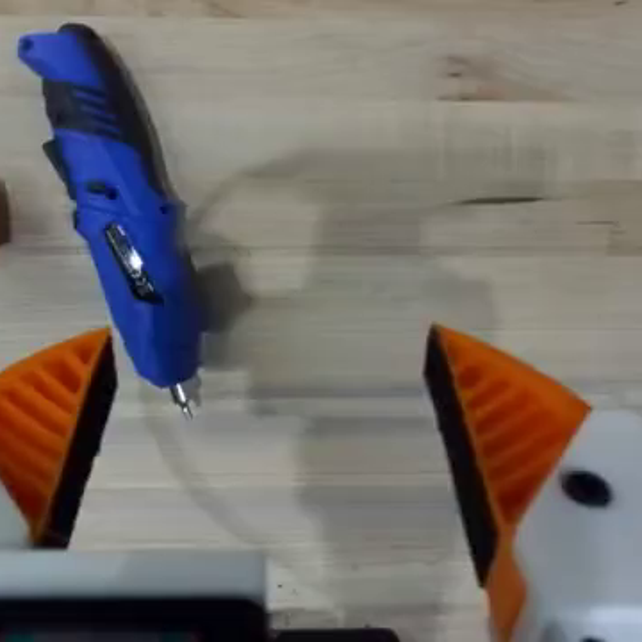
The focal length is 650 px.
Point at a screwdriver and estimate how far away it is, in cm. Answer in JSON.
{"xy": [116, 197], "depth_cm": 34.8}
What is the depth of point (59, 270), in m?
0.39
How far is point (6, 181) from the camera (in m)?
0.38
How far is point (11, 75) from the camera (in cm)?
37.5
